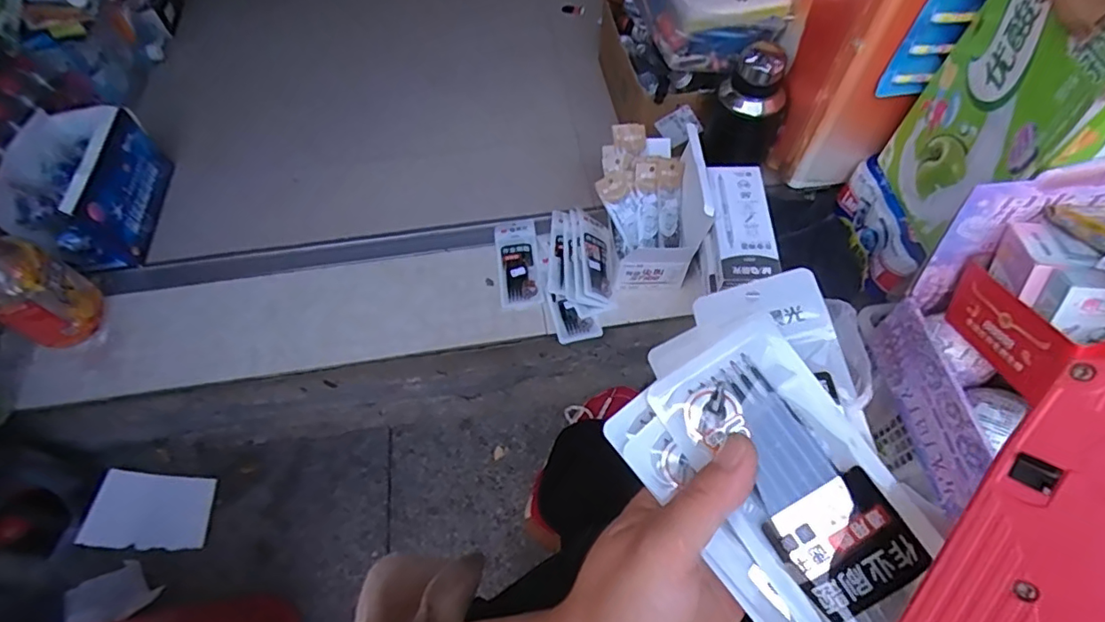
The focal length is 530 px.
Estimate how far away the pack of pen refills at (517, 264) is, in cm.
81.9
